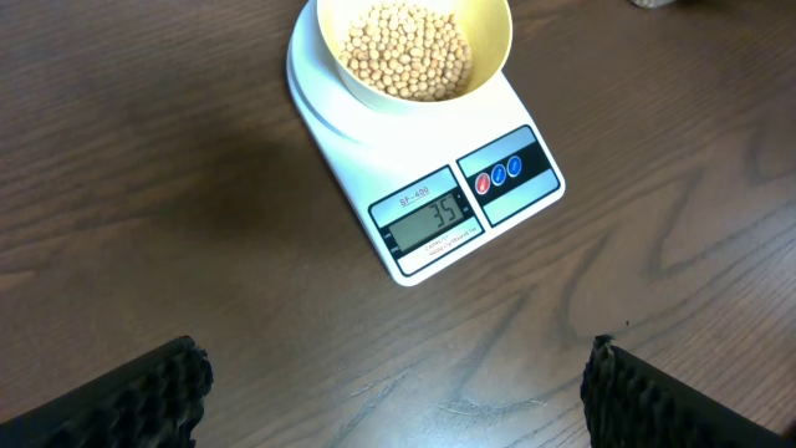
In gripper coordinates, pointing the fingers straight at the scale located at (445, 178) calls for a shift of 3.2 cm to the right and 2.5 cm down.
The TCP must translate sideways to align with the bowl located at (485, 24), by 5.7 cm to the right.
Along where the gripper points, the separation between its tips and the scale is 20.1 cm.
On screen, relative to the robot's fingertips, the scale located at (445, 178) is higher.
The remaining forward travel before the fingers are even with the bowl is 23.0 cm.
